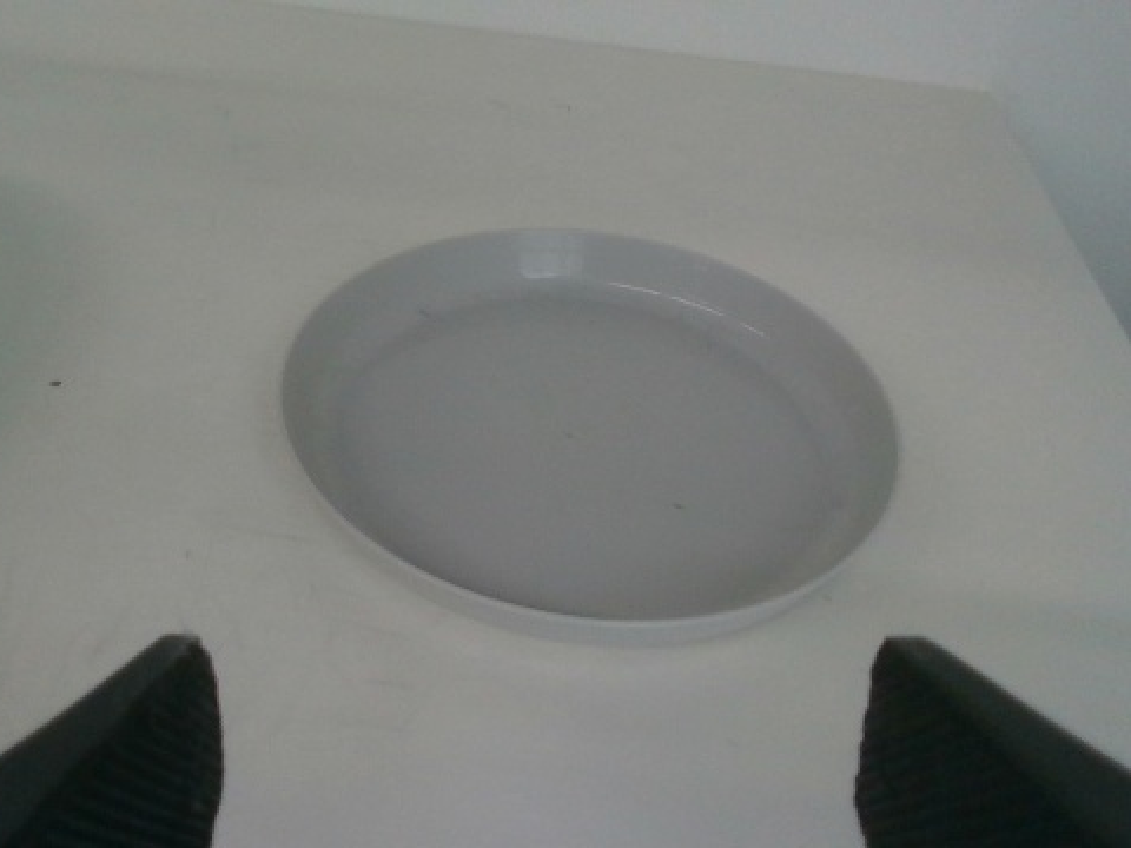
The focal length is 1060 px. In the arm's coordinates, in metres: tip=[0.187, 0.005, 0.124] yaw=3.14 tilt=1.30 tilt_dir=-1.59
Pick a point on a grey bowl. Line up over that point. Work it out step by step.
Grey bowl: pixel (590, 436)
Going straight down, the gripper lands: below the picture
Gap right in the picture ≈ 0.030 m
Gap up in the picture ≈ 0.187 m
Picture right, in the arm's axes = (cos(yaw), sin(yaw)) = (cos(3.14), sin(3.14)) = (-1.000, 0.002)
Picture up, in the arm's axes = (-sin(yaw), cos(yaw)) = (-0.002, -1.000)
Move = gap right × picture right + gap up × picture up = 0.030 × (-1.000, 0.002) + 0.187 × (-0.002, -1.000) = (-0.030, -0.187) m
New position = tip + move = (0.187, 0.005) + (-0.030, -0.187) = (0.157, -0.182) m
Distance to move = √((-0.030)² + (-0.187)²) = 0.189 m
Lined up before the move (within 0.02 m)? 0.189 ≥ 0.02, so no
